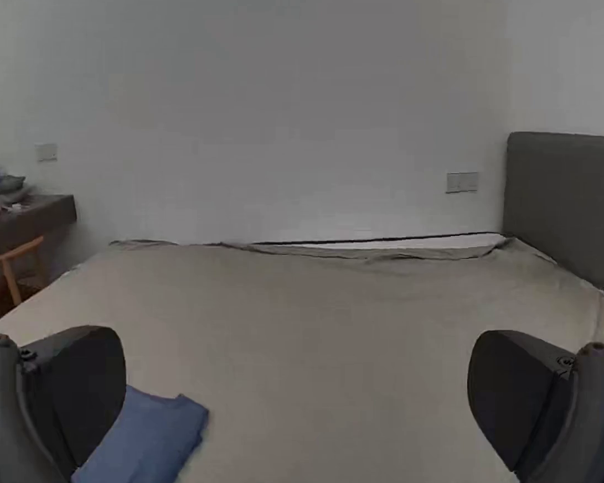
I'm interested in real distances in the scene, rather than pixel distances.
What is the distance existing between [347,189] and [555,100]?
3.325ft

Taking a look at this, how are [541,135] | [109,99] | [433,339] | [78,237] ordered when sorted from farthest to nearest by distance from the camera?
[78,237] > [109,99] > [541,135] > [433,339]

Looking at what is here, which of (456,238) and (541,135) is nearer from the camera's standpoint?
(541,135)

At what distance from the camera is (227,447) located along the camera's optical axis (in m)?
0.483

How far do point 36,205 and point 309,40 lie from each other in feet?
5.007

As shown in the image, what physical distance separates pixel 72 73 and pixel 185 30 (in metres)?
0.683

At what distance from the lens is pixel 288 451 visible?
18.97 inches

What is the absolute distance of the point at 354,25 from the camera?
111.5cm

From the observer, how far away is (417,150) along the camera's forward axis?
1.310 metres

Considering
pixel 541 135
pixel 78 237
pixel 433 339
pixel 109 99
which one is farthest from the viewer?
pixel 78 237

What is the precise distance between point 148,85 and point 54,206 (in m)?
0.780

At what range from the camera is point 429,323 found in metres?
0.809

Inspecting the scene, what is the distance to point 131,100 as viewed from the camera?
124.0cm

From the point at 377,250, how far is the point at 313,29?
99.6 cm

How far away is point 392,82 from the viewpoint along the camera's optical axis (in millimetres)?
1204

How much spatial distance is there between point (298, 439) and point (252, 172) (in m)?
1.100

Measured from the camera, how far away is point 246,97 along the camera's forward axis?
1.239m

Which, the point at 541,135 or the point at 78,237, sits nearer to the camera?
the point at 541,135

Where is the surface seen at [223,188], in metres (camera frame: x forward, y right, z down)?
(1.386, -0.358, -0.235)

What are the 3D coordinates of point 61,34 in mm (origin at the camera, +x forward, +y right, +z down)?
(1090, -1316, -1034)

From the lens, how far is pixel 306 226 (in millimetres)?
1441

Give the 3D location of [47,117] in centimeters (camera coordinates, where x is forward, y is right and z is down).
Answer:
(125.0, -140.3, -60.4)

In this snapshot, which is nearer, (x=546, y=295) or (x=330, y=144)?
(x=546, y=295)
